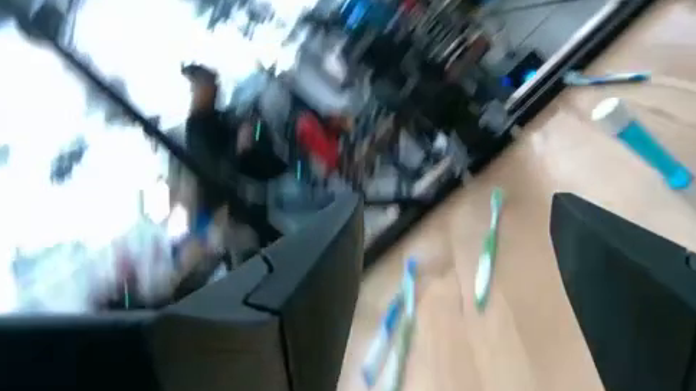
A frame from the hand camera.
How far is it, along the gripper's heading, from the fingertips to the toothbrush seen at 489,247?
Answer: 35.8 centimetres
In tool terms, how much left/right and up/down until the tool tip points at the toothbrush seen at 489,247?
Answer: 7.0 centimetres to the right; 25.5 centimetres down
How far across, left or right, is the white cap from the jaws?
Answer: 14.0 centimetres to the right
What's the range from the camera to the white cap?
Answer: 36.4 centimetres
